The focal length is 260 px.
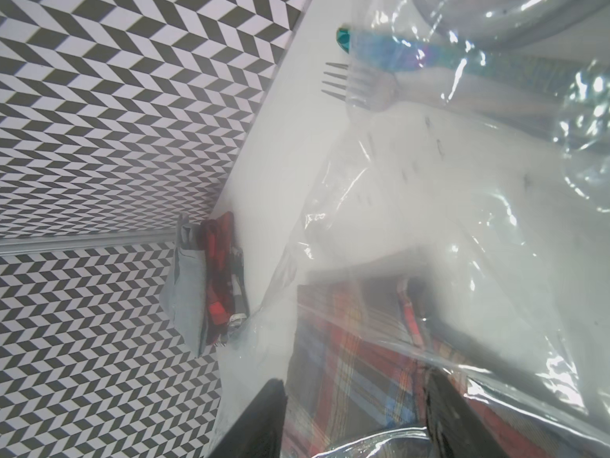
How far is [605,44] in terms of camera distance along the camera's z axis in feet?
0.33

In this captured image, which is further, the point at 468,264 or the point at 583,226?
the point at 468,264

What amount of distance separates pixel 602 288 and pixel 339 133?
0.20 m

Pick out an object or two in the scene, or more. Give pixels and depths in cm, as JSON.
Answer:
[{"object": "shirt", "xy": [351, 358], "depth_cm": 21.0}]

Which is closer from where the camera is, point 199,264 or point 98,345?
point 199,264

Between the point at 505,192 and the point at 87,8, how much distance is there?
1.232ft

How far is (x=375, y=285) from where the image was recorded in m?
0.21

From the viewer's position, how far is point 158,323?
76.7 centimetres

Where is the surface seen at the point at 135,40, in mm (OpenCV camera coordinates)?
(-178, -187, 296)

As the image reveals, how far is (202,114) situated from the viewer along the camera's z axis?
1.368ft

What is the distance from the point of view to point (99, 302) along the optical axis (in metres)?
0.71

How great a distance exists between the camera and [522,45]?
124 mm

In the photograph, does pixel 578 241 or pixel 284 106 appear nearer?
pixel 578 241

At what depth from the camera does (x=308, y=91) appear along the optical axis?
0.903 ft

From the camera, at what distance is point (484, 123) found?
0.14m

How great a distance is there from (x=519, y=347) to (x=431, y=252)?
0.07 m

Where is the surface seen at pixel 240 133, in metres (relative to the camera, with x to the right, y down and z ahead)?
(-0.109, -0.153, 0.465)

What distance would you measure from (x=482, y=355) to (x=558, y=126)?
11.8 centimetres
